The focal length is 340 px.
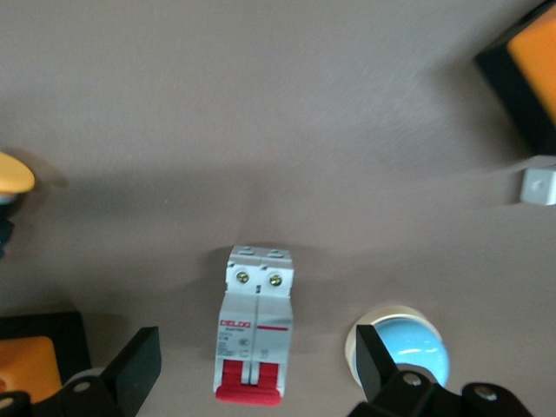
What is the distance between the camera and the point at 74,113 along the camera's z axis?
20.2cm

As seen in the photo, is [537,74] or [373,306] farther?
[373,306]

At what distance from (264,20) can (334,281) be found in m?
0.169

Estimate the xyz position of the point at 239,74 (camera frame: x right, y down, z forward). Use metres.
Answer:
(-0.024, -0.081, 0.201)

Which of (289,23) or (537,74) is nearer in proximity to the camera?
(537,74)

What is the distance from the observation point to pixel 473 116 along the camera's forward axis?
20.9 cm

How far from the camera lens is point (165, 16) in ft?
0.637

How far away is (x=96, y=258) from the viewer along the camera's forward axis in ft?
0.721

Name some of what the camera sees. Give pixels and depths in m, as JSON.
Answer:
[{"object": "circuit breaker", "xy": [254, 335], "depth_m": 0.163}]

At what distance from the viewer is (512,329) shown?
23.8cm

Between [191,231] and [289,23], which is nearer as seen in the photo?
[289,23]

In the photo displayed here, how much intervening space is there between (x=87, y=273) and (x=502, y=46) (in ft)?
0.920

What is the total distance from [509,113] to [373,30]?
0.100 m

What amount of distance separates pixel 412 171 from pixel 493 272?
0.306 feet

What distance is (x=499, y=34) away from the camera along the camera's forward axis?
199 mm

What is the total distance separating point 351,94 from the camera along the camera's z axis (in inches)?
8.08

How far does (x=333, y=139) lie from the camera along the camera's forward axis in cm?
21.0

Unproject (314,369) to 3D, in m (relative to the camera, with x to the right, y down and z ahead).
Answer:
(0.024, 0.114, 0.240)
